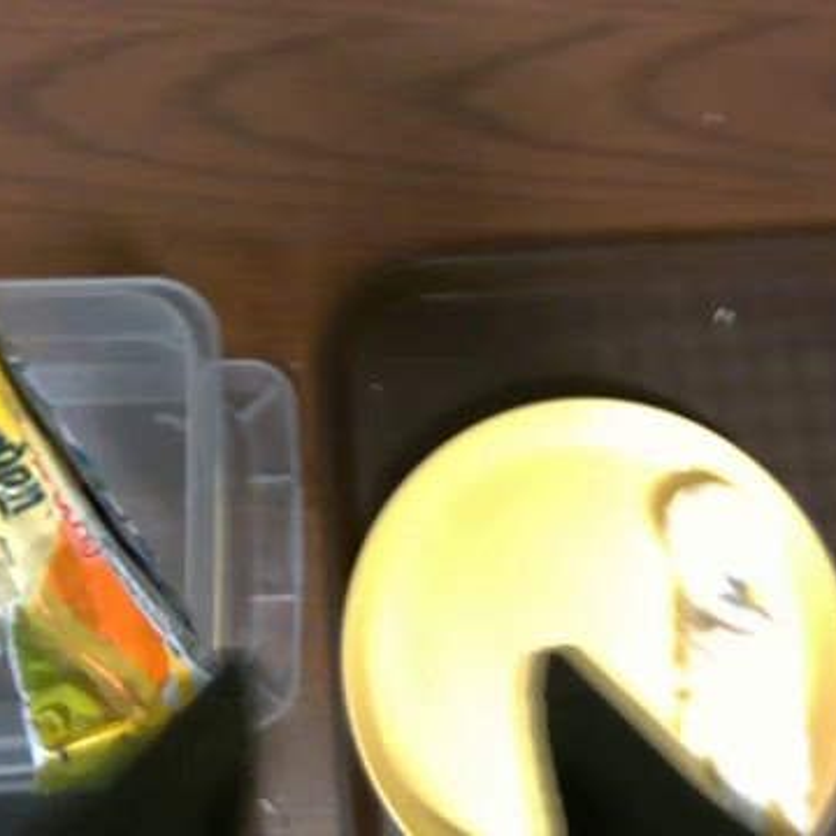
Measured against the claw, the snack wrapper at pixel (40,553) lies left.
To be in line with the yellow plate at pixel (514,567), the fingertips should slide 4.8 centimeters to the right.
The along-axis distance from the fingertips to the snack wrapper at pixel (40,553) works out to 8.4 centimeters.
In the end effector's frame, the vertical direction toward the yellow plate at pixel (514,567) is down.
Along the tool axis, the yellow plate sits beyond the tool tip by 16.3 centimeters.
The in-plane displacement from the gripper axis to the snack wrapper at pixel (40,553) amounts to 8.7 centimeters to the left and 4.1 centimeters down.
